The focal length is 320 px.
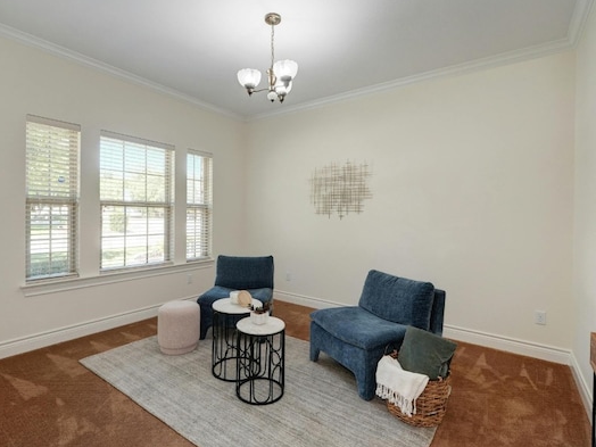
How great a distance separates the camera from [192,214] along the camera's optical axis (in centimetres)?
438

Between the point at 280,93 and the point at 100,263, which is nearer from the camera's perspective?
the point at 280,93

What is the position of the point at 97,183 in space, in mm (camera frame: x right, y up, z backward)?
(-2129, 422, -3268)

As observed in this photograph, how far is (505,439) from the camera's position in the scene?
1.98m

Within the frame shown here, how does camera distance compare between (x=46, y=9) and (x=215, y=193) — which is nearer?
(x=46, y=9)

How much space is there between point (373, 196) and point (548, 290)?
6.11ft

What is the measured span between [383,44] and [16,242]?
374cm

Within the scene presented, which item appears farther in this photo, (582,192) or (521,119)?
(521,119)

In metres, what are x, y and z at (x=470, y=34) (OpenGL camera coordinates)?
(1.44, 1.60, -2.80)

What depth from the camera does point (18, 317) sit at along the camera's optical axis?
2.74m

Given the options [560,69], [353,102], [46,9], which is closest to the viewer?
[46,9]

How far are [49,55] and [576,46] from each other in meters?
4.66

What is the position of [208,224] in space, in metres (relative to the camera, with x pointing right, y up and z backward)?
(-1.31, -0.01, -4.61)

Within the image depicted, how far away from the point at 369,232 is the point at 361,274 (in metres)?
0.54

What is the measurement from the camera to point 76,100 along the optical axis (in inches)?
121

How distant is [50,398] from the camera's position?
6.94 ft

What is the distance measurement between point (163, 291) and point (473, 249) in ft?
11.7

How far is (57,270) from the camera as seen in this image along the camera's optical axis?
3.04 meters

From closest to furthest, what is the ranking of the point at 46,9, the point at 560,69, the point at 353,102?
the point at 46,9 → the point at 560,69 → the point at 353,102

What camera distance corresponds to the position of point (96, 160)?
3254mm

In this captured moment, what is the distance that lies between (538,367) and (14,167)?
4.87m

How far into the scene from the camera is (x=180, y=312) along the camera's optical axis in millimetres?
2830

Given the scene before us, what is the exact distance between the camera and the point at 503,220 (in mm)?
3227
